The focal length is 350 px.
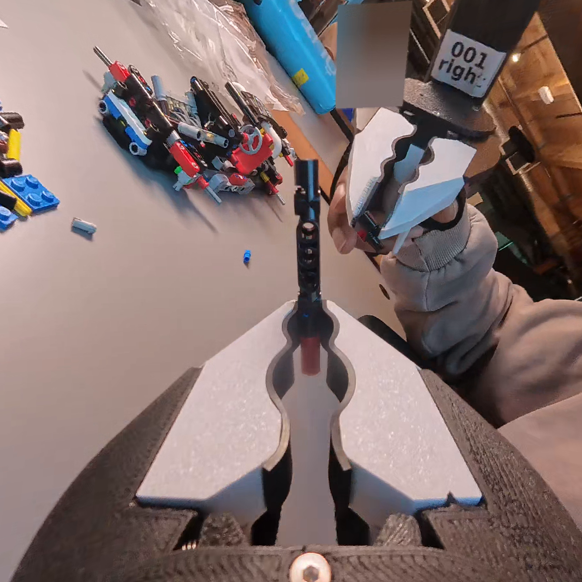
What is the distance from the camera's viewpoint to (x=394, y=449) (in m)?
0.068

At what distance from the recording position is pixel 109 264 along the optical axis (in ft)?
0.619

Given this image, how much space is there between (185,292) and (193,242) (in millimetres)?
53

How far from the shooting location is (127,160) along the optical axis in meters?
0.261

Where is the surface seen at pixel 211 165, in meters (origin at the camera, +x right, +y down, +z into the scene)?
(-0.070, -0.108, 0.341)

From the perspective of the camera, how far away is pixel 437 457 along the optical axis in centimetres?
6.6

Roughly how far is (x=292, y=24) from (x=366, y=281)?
2.524 ft

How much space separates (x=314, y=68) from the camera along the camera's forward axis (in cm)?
103.7

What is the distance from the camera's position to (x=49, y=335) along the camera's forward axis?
0.142m

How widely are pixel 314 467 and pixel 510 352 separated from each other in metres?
0.294

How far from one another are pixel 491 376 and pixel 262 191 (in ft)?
1.148

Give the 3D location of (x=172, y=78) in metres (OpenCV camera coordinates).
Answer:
(-0.126, -0.223, 0.426)

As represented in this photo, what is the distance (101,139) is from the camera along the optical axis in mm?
252

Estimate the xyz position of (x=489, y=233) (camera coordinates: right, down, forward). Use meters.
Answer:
(0.201, -0.054, 0.351)

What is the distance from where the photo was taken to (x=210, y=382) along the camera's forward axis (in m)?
0.090

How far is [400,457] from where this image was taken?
66mm
